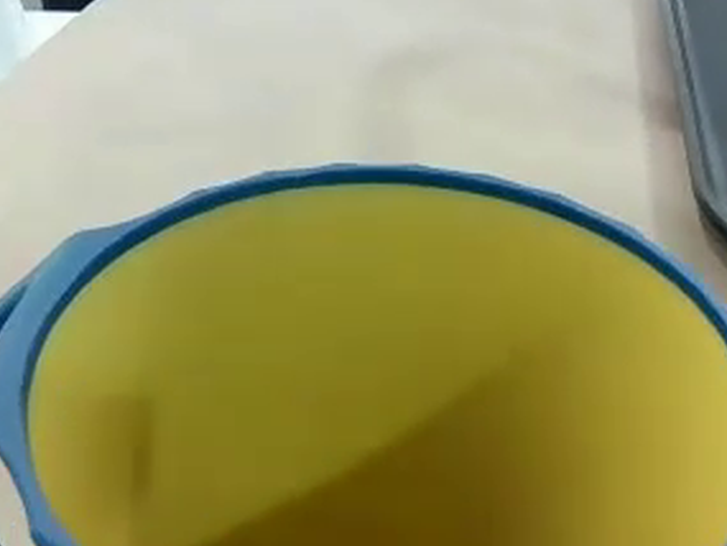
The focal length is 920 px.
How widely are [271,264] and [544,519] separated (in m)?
0.05

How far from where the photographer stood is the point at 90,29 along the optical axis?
44.9 centimetres

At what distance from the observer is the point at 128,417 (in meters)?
0.11

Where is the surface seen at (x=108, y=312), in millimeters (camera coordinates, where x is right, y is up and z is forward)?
(-31, -5, 108)

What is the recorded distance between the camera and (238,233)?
12.1cm

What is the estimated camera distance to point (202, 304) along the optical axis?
0.12 m

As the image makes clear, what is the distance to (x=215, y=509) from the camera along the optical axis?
136 millimetres

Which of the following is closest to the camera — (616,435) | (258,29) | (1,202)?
(616,435)

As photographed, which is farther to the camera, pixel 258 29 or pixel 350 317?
pixel 258 29

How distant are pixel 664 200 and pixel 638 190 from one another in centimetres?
1.1

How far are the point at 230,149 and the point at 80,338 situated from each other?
10.10 inches

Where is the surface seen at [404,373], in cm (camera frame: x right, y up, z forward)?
(0.6, -1.5, 13.5)

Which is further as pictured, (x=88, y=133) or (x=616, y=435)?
(x=88, y=133)

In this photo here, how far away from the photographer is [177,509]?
0.13 metres

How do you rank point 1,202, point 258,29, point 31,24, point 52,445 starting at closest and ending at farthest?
point 52,445 < point 1,202 < point 258,29 < point 31,24

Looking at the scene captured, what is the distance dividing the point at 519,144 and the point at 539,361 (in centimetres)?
24.9

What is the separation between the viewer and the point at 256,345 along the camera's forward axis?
12.9 cm

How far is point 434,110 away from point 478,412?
0.26 m

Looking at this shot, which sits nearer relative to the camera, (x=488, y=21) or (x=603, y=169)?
(x=603, y=169)

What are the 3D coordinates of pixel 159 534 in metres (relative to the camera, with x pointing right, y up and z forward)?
(-0.029, -0.037, 0.126)

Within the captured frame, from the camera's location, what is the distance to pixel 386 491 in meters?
0.14

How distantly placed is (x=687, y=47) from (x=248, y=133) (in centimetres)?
22.9

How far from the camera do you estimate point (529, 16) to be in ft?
1.55
